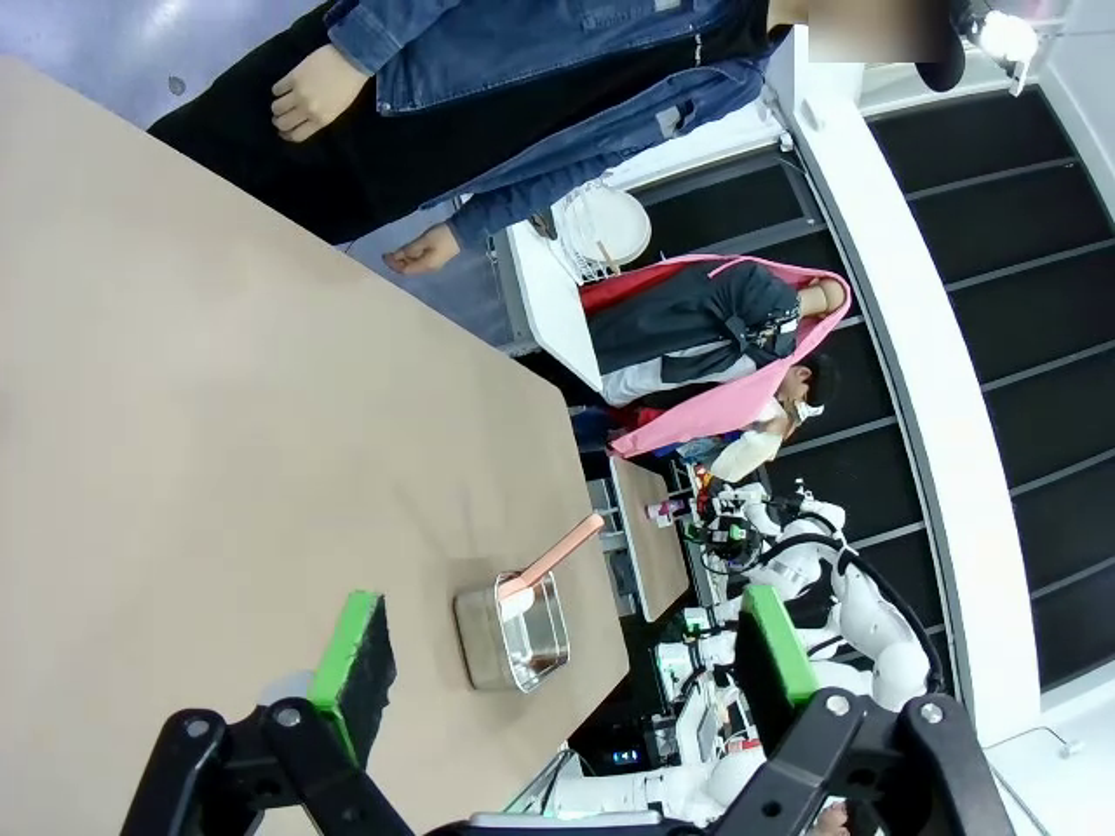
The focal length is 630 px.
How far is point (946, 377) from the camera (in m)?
4.138
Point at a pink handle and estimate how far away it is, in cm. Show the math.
Position in the image: (594, 521)
Edges: (499, 598), (602, 518)
Size in the image = sqrt((602 - 499)**2 + (598 - 518)**2) = 130 px
Actual size ~ 13.6 cm
Distance from the camera = focal length * actual size / size in the image = 630 * 13.6 / 130 = 65.9 cm
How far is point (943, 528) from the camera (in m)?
4.056
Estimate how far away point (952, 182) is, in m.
4.252
